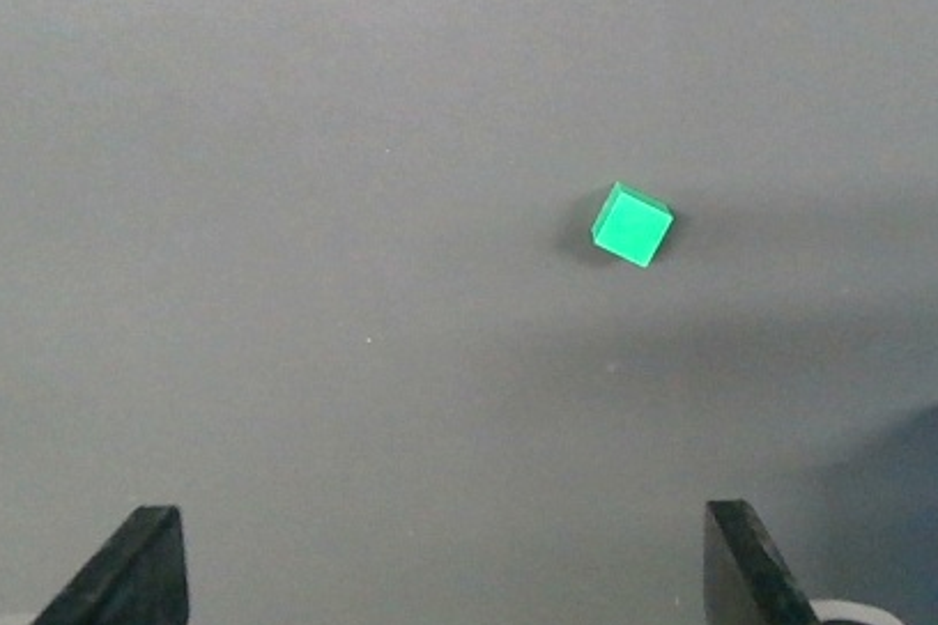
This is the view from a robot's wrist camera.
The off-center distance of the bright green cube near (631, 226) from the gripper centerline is 3.3 in to the right.
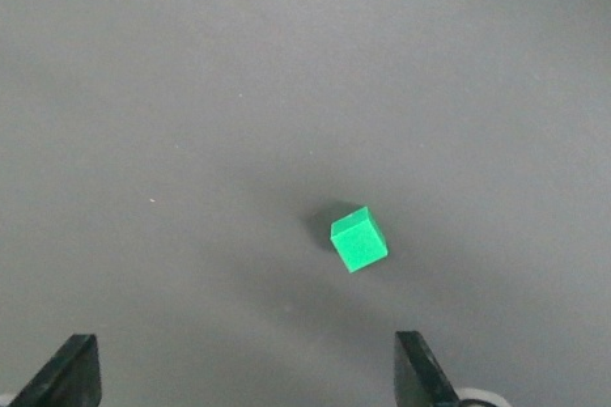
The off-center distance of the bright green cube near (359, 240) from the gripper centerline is 2.9 in to the right.
